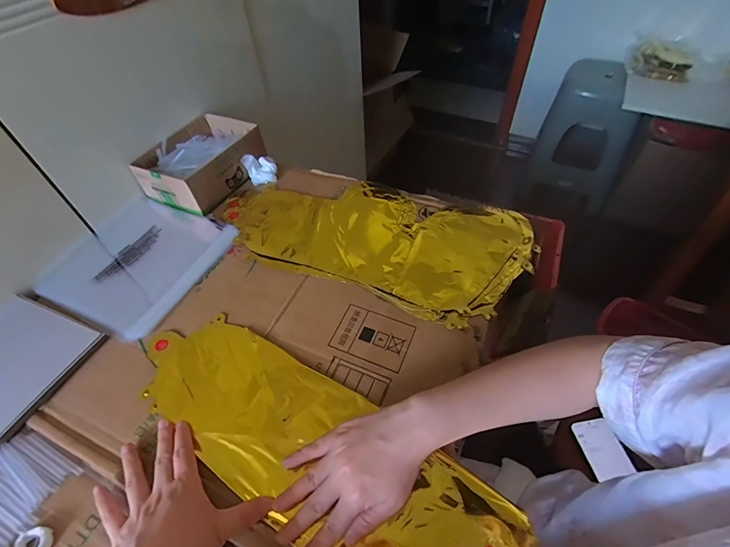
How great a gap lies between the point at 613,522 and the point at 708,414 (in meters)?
0.157

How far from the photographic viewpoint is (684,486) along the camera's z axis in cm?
27.0

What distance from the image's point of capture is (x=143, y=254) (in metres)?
0.547

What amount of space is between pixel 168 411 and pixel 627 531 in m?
0.463

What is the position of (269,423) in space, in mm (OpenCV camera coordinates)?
(-100, 157, 382)

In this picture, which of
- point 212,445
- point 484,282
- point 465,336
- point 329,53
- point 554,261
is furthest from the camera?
point 329,53

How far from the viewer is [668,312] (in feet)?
2.643

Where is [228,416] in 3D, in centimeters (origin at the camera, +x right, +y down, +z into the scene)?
(-14.5, 15.2, 38.8)

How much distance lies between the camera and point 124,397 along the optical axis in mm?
409

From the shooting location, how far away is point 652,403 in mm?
294

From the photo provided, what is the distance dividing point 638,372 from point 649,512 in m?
0.121

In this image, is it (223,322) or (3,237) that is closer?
(223,322)

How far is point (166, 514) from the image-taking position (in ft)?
0.977

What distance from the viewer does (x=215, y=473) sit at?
354mm

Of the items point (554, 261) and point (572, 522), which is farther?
point (554, 261)

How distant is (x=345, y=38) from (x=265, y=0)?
24.2cm

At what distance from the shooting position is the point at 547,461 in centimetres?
66.2

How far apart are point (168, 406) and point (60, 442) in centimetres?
10.9

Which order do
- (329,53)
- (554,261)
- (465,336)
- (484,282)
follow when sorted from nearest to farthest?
(465,336), (484,282), (554,261), (329,53)

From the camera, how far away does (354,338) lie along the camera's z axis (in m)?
0.447

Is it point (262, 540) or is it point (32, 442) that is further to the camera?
point (32, 442)

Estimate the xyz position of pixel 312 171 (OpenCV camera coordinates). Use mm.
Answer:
(-97, -188, 673)

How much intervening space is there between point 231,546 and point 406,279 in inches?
13.38
